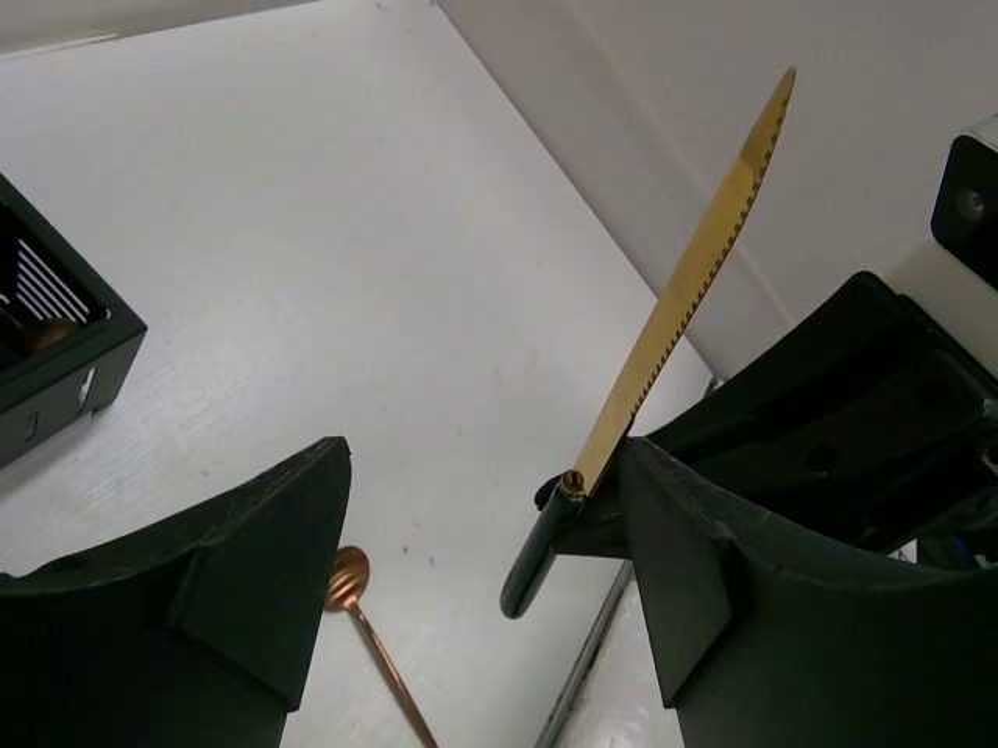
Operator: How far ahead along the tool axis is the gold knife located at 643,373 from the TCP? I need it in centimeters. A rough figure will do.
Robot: Approximately 1 centimeter
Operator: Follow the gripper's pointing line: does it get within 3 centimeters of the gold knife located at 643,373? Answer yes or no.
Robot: No
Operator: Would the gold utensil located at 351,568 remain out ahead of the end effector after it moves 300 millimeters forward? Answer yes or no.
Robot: No
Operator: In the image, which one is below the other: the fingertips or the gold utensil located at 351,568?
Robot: The gold utensil located at 351,568
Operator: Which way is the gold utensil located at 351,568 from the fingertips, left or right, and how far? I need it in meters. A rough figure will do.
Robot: 0.11 meters left
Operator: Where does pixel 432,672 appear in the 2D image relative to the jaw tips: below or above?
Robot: Below
